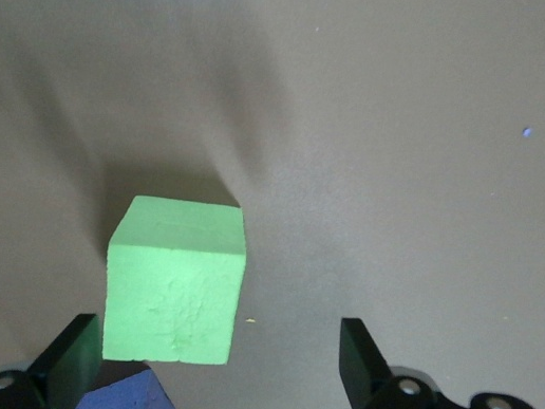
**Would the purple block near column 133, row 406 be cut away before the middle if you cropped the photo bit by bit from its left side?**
yes

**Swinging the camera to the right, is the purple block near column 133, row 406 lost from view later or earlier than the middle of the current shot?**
earlier

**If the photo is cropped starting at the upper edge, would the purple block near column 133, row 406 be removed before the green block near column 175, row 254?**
no

